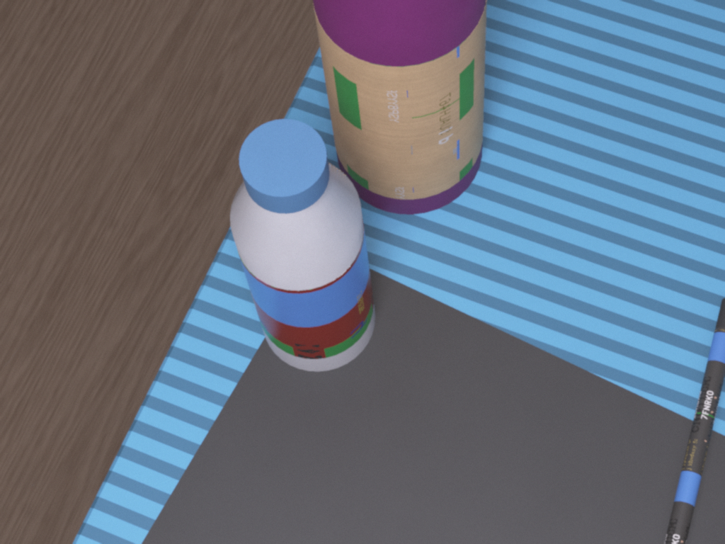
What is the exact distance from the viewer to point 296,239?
1.767ft

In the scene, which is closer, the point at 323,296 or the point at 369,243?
the point at 323,296

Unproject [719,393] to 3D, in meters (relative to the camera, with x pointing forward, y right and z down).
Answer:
(0.623, 0.146, 0.050)

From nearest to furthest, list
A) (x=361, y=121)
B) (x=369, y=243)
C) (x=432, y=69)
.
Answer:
(x=432, y=69) → (x=361, y=121) → (x=369, y=243)

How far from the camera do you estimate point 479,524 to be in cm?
61.3

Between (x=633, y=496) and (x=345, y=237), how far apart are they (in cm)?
16.7

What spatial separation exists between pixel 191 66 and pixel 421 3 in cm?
128.2

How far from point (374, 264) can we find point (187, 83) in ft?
3.790

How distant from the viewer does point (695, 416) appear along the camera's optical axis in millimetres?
620

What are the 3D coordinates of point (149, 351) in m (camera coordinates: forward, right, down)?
(1.644, -0.229, 0.086)

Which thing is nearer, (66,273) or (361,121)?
(361,121)

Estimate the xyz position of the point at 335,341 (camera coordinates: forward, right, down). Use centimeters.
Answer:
(61.7, -1.1, 2.8)

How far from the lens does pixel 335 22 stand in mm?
549

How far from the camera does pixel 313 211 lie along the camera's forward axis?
0.533m

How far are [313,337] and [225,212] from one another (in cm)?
111.1

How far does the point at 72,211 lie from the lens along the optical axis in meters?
1.719

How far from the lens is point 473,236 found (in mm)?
665

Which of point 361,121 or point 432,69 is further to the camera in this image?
point 361,121

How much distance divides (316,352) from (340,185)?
0.100m

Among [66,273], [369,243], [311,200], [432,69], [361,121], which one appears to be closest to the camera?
[311,200]

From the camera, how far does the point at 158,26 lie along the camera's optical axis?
71.34 inches

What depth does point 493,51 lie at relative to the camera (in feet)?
2.305
